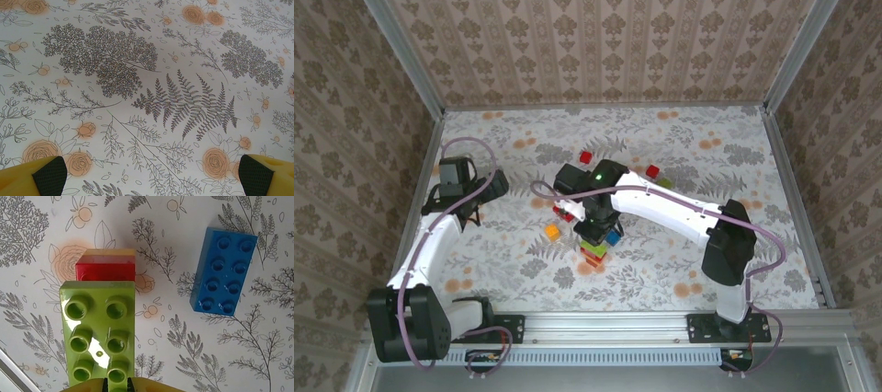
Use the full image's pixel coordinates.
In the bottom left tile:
the blue brick located at (223, 270) maximum length (meters): 0.062
the blue brick located at (223, 270) vs the green brick located at (98, 332) closest: green brick
depth of the red brick located at (105, 270) (meters): 0.135
